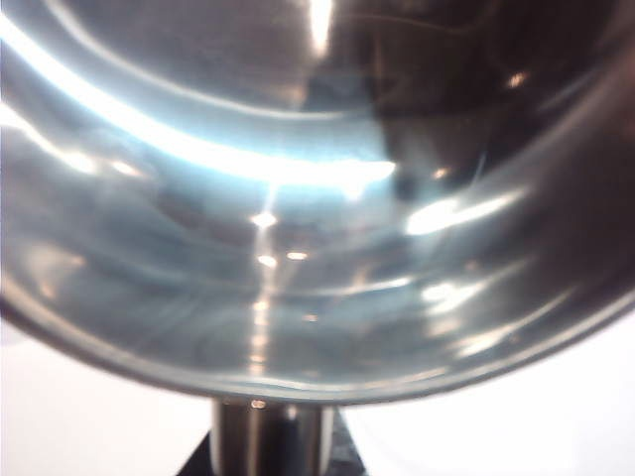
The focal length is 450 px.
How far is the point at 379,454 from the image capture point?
245 mm

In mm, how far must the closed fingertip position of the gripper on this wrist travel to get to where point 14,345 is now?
190

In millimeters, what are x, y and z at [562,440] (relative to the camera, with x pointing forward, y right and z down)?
(251, 132, 113)

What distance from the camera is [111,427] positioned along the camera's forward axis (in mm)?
233

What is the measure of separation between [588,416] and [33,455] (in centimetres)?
29.7

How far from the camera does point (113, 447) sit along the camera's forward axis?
0.770 feet

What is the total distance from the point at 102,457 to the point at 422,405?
169 millimetres

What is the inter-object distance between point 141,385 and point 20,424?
6.7 cm

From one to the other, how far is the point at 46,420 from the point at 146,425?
0.05m

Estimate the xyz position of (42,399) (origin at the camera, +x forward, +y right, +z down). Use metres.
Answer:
(0.227, -0.141, 0.082)

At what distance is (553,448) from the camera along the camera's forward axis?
0.25 m

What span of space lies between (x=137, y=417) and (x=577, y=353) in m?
0.23

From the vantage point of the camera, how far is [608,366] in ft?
0.80

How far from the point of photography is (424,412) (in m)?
0.24

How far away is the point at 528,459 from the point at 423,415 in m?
0.07

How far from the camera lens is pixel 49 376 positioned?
0.738ft

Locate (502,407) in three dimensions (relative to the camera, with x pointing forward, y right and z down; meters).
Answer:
(0.244, 0.097, 0.092)

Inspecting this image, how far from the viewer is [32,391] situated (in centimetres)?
22.6

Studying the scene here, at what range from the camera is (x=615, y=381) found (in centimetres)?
24.6
